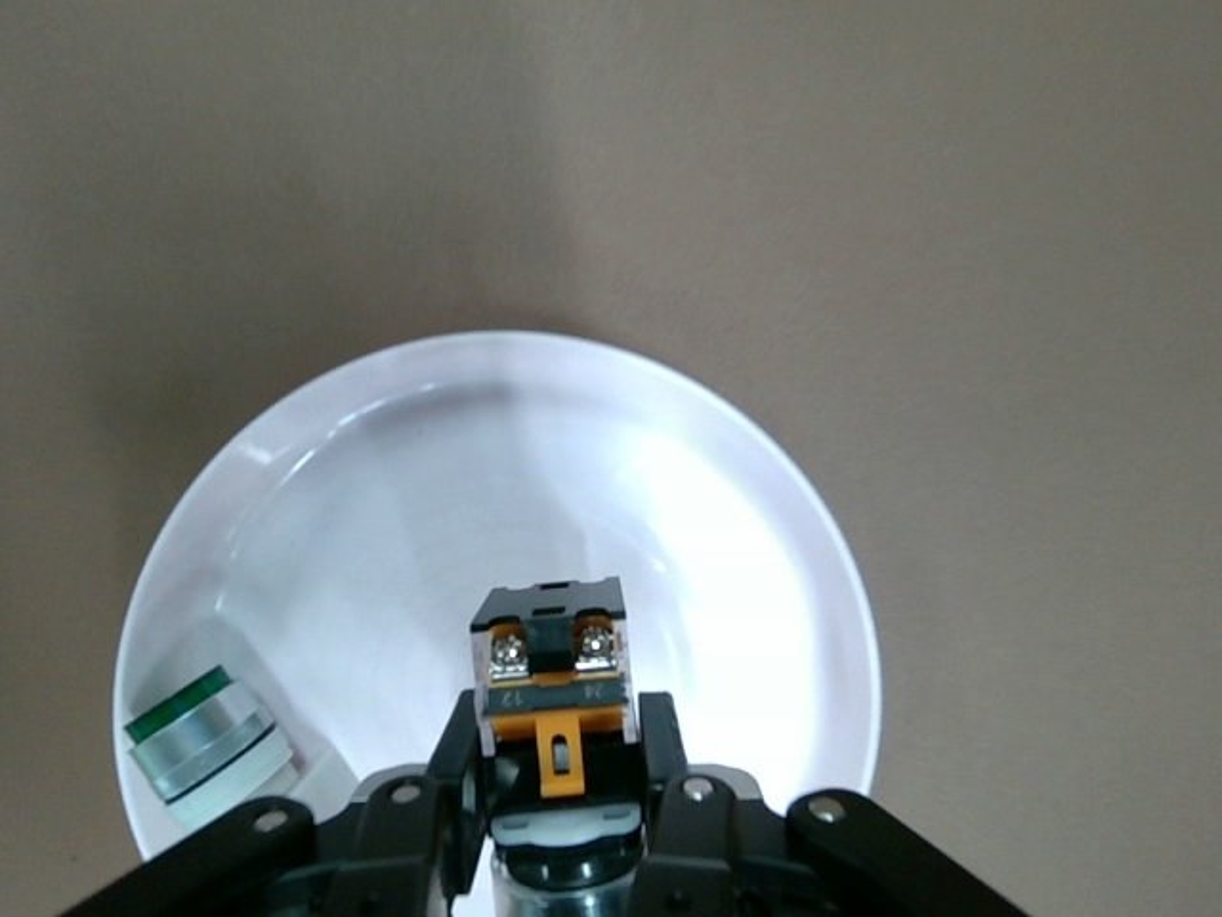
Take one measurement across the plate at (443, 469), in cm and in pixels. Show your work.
Real size: about 17.3 cm
Edge pixels: (129, 608), (849, 556)
Size in pixels = sqrt((849 - 129)^2 + (608 - 556)^2) = 722 px
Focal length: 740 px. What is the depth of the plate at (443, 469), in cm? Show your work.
Distance from the camera = focal length * real size / size in pixels = 740 * 17.3 / 722 = 17.7 cm
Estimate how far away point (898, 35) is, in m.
0.197
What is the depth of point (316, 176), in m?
0.189
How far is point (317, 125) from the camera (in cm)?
18.8
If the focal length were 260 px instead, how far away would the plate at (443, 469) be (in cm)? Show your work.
Distance from the camera = focal length * real size / size in pixels = 260 * 17.3 / 722 = 6.2 cm
